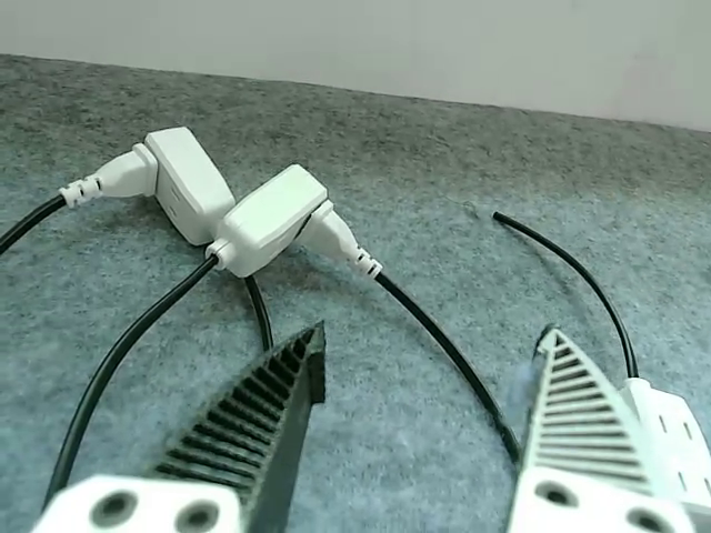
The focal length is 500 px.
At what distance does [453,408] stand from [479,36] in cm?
28.1

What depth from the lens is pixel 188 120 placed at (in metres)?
0.29

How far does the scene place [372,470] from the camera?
0.17 m

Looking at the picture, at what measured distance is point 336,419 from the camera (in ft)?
0.60

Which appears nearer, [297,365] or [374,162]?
[297,365]

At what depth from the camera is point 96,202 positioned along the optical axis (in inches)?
8.94

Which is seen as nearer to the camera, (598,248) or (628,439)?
(628,439)

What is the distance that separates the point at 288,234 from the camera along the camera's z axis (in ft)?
0.68

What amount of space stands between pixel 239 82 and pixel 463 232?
0.578ft

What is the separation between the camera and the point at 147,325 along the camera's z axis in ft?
0.55

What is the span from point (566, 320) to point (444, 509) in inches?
4.88

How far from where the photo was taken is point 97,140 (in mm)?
255

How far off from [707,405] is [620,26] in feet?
0.97

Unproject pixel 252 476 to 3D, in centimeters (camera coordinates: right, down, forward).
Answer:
(-1.7, 3.5, 8.3)

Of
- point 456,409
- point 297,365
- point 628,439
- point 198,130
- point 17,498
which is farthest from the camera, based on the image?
point 198,130

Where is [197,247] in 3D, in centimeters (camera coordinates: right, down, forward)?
(-7.1, -0.9, 22.3)

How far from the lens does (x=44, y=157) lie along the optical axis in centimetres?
23.8

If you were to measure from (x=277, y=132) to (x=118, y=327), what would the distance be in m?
0.16

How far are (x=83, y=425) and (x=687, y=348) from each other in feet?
0.91

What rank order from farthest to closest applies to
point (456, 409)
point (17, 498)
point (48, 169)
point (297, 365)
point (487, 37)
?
point (487, 37), point (48, 169), point (456, 409), point (17, 498), point (297, 365)

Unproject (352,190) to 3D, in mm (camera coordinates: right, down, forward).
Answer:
(-2, -43, 282)

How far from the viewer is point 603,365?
0.24 meters

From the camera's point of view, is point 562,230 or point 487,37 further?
point 487,37
